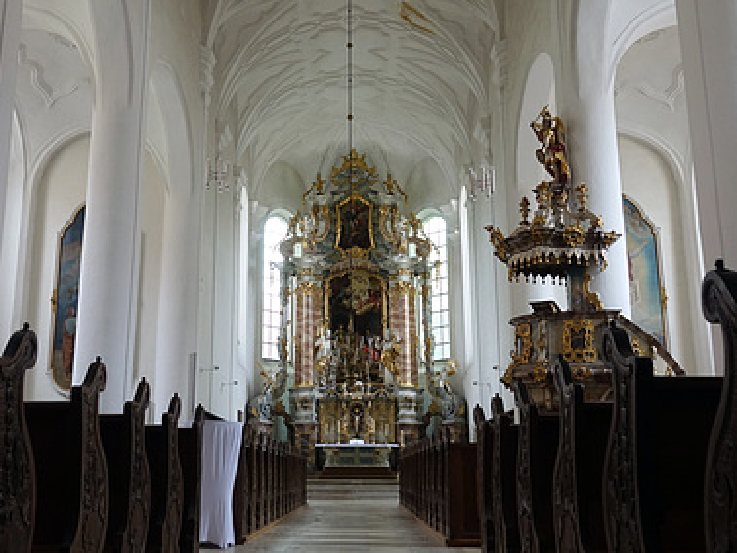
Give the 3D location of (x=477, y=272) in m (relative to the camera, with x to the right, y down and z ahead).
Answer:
(2.15, -0.08, 17.16)

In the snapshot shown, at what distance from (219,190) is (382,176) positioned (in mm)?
8181

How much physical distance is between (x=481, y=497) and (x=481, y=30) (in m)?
11.1

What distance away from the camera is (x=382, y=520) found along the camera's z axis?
9.65 meters

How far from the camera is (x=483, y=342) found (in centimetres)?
1684

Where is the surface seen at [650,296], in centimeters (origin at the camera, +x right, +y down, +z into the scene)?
(484, 33, 1515)

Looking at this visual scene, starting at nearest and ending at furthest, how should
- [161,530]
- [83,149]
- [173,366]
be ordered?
1. [161,530]
2. [173,366]
3. [83,149]

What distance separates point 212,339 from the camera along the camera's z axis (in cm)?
1564

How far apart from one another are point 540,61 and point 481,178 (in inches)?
166

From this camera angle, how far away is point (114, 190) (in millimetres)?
9089

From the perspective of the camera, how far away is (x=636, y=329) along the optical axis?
885 centimetres

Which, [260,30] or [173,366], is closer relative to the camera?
[173,366]

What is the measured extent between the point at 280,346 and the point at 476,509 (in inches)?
576

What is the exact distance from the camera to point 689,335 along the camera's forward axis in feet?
48.8

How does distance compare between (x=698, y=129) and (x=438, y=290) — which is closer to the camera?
(x=698, y=129)

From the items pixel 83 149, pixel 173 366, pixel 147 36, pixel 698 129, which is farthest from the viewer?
pixel 83 149

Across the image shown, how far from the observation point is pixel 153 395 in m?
12.6

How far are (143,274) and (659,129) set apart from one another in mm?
9492

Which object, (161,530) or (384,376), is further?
(384,376)

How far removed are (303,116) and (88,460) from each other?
57.0 feet

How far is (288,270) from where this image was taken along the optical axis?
2188 cm

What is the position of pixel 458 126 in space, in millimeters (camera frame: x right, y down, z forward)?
(1866, -3147, 18035)

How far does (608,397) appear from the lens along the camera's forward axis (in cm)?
803
